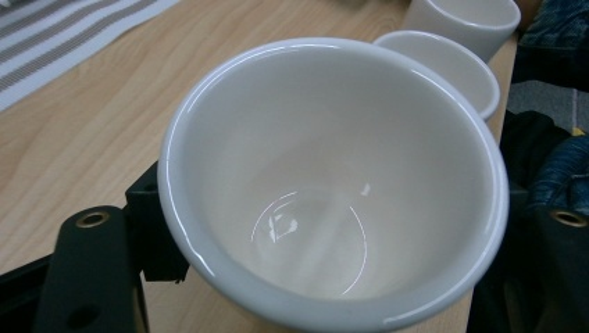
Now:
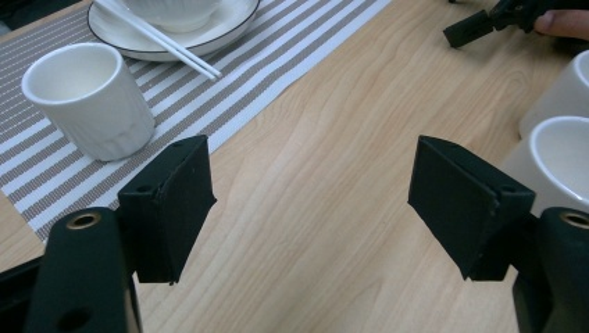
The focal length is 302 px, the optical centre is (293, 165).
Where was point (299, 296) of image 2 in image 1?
hidden
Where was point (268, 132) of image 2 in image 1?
[93, 83]
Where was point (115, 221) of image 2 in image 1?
on the gripper
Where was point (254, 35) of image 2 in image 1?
out of view
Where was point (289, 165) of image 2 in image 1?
[116, 120]
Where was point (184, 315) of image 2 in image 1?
out of view
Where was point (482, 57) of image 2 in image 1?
[355, 5]
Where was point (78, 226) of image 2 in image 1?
on the gripper
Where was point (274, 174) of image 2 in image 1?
[93, 131]
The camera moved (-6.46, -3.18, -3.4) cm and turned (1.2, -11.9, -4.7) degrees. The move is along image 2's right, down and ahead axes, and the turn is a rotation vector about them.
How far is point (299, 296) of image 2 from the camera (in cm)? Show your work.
Same point in image 1: hidden, so can't triangulate
Depth by eye ≈ 18.6 cm
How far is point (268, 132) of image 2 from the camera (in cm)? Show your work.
Same point in image 1: (93, 83)
Lens distortion: small
Without the rotation = (93, 83) rotated by (-1.2, 11.9, 4.7) degrees = (180, 86)
Disparity in x = 180 - 268 = -88 px
Pixels from centre = 180 - 293 = -113 px
Depth = (focal length * move right - pixels from centre * move ahead) / disparity = (302 * (-6.46) - (-113) * (-3.4)) / (-88) = (-1950.92 - 384.2) / (-88) = -2335.12 / (-88) = 26.5 cm
